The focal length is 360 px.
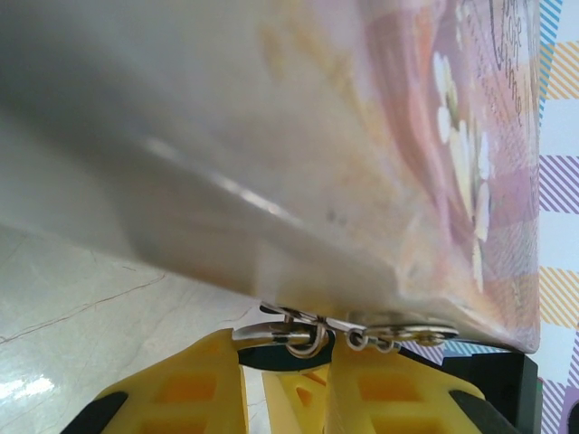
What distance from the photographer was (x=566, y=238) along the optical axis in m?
0.547

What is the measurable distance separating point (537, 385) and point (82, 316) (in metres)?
0.176

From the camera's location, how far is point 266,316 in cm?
23.7

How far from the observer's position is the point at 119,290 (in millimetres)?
139

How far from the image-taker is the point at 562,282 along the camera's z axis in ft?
1.801

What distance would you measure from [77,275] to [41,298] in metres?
0.013

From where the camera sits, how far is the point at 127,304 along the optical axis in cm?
14.3

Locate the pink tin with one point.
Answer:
(380, 136)

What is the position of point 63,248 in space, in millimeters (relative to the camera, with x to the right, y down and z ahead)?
(-74, 10, 118)

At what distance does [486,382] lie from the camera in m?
0.141

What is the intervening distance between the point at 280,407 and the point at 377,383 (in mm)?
63

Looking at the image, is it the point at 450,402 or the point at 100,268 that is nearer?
the point at 450,402

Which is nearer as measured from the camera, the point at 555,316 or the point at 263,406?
the point at 263,406

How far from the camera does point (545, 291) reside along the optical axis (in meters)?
0.561

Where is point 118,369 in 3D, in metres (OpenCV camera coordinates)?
(-0.068, 0.062, 0.144)

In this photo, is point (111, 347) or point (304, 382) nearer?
point (304, 382)

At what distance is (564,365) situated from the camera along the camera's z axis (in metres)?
0.546

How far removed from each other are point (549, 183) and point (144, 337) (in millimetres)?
641
